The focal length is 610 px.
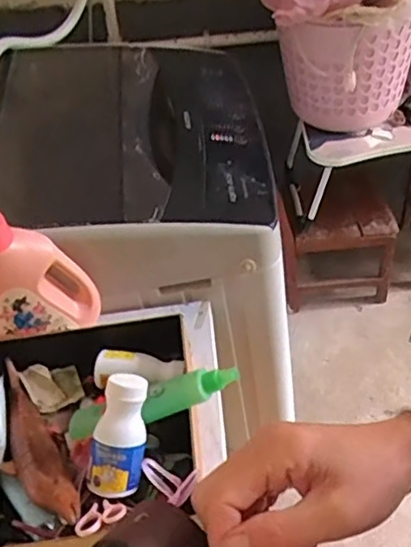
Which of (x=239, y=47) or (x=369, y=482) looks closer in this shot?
(x=369, y=482)

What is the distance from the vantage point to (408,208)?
1879 mm

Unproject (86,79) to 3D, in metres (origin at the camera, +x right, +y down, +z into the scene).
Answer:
(-0.187, -0.311, 1.073)

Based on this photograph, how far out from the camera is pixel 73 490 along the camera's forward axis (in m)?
0.628

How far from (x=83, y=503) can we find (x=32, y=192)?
0.472 meters

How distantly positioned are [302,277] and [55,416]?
107.8 cm

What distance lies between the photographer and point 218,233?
2.721 feet

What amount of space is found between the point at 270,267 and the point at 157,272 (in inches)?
6.35

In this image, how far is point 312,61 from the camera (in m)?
1.332

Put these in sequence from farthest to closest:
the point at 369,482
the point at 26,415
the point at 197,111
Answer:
the point at 197,111 > the point at 26,415 > the point at 369,482

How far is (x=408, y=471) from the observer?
30.2 centimetres

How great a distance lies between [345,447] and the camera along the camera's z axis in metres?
0.304

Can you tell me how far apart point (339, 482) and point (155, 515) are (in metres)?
0.098

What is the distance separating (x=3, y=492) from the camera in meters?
0.674

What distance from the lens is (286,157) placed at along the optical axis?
5.620 feet

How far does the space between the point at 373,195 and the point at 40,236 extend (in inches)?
46.04

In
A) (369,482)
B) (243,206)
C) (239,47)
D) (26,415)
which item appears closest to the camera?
(369,482)

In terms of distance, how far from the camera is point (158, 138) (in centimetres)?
98.6

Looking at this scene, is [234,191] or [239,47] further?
[239,47]

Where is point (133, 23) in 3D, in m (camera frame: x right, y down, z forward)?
(-0.165, -0.597, 1.589)

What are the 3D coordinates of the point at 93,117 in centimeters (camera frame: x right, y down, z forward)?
(-16.7, -23.5, 100.6)

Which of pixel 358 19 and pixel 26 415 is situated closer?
pixel 26 415

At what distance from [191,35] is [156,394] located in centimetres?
114.6
